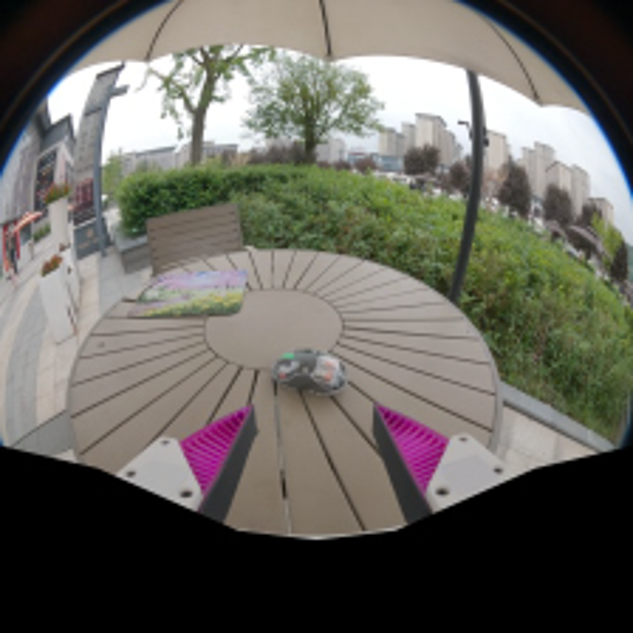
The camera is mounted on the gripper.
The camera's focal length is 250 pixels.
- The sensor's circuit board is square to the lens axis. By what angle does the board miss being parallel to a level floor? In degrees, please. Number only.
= 57
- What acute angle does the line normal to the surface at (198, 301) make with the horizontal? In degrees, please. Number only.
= 89
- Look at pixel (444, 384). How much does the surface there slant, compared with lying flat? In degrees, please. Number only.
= 0
